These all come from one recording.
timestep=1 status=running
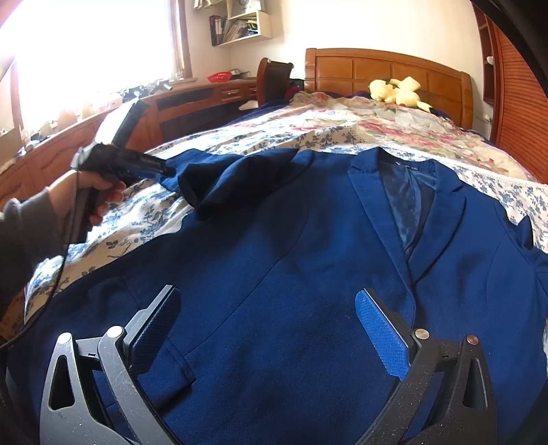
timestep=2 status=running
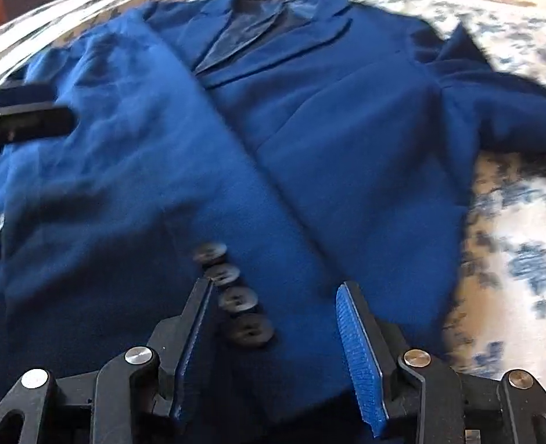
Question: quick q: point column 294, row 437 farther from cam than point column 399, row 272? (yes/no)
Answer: no

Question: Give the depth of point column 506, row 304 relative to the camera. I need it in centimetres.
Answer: 13.6

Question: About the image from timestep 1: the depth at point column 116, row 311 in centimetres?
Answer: 13.0

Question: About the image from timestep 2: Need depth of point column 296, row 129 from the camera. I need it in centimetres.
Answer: 21.7

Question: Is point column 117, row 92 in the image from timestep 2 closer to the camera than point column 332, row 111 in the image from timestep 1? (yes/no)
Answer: yes

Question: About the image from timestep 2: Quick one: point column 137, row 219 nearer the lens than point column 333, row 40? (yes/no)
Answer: yes

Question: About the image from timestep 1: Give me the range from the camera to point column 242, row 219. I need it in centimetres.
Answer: 22.9

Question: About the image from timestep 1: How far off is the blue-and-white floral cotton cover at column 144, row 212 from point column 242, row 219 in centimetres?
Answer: 17.8

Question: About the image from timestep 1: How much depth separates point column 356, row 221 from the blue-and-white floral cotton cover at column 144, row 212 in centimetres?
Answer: 6.8

